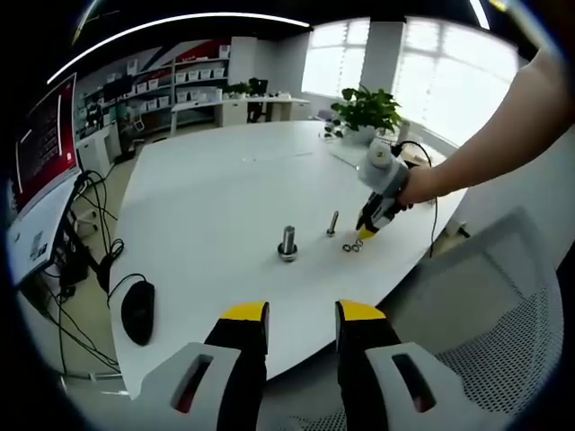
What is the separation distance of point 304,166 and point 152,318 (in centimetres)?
61.8

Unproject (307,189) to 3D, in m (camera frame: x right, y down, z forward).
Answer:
(0.023, -0.082, 0.534)

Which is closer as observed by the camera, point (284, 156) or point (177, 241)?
point (177, 241)

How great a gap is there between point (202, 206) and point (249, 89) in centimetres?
339.5

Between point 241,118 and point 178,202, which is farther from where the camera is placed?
point 241,118

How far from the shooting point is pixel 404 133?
106.1cm

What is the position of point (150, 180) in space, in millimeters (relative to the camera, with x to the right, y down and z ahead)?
(-513, -134, 498)

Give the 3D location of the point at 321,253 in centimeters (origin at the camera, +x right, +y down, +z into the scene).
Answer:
(4.2, 6.6, 36.0)

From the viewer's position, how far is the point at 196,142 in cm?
79.1

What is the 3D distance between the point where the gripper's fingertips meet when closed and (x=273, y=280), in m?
0.190

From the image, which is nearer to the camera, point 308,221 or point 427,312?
point 427,312

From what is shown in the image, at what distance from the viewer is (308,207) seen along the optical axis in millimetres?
467

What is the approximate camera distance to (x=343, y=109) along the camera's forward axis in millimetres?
896

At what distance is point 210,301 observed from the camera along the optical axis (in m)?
0.255

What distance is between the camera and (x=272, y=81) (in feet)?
14.543

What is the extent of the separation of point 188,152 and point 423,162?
1.311 metres

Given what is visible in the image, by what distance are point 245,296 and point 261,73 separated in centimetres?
590.6

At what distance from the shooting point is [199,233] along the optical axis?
1.177 feet

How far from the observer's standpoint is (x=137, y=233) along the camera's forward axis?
0.323 meters

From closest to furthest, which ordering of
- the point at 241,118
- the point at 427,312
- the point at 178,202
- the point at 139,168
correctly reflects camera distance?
1. the point at 427,312
2. the point at 178,202
3. the point at 139,168
4. the point at 241,118

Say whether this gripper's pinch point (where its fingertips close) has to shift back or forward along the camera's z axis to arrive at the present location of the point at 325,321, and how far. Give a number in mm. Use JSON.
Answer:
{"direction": "forward", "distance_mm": 131}

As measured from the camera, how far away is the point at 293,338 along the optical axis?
23.0cm

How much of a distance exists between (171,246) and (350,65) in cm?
406.9

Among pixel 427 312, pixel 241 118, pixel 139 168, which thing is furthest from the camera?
pixel 241 118

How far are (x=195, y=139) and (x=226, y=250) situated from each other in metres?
0.785

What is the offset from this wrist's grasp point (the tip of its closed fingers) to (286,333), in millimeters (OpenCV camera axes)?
(-16, 113, 111)

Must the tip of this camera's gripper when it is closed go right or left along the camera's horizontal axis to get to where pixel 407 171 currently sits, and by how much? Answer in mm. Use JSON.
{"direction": "right", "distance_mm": 174}
